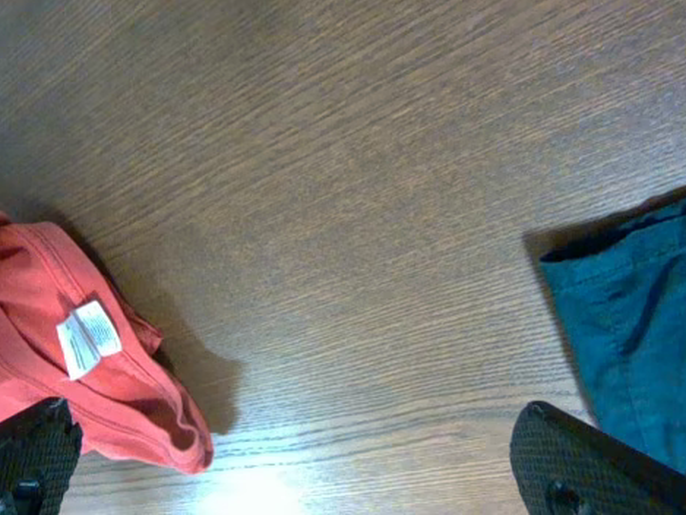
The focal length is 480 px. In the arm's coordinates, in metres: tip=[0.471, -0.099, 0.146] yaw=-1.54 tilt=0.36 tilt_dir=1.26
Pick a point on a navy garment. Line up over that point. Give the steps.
Navy garment: at (657, 283)
Spot straight below the gripper: (402, 231)
Gap right in the picture: about 0.107 m
Gap up in the picture: about -0.010 m
Picture right, in the arm's axes = (cos(yaw), sin(yaw)) = (cos(-1.54), sin(-1.54)) = (0.031, -1.000)
Picture up, in the arm's axes = (-sin(yaw), cos(yaw)) = (1.000, 0.031)
Move = gap right * picture right + gap up * picture up = 0.107 * (0.031, -1.000) + (-0.010) * (1.000, 0.031) = (-0.007, -0.107) m
Target = tip + move = (0.471, -0.099) + (-0.007, -0.107) = (0.464, -0.206) m
Length of the move = sqrt((-0.007)^2 + (-0.107)^2) = 0.107 m
Lined up before the move (within 0.02 m)? 0.107 >= 0.02, so no
